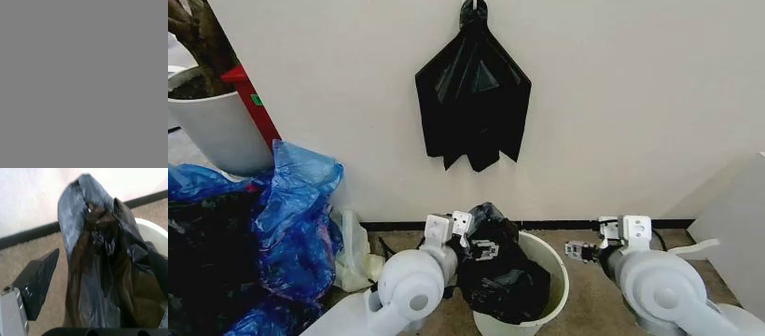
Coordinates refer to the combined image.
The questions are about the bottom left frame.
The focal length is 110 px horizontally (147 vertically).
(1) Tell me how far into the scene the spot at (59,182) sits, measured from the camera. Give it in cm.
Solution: About 38.5 cm
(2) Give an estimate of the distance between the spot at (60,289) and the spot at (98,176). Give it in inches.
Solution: About 14.2 in
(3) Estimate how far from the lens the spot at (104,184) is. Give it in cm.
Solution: About 45.3 cm
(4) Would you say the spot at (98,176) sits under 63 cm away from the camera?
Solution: Yes
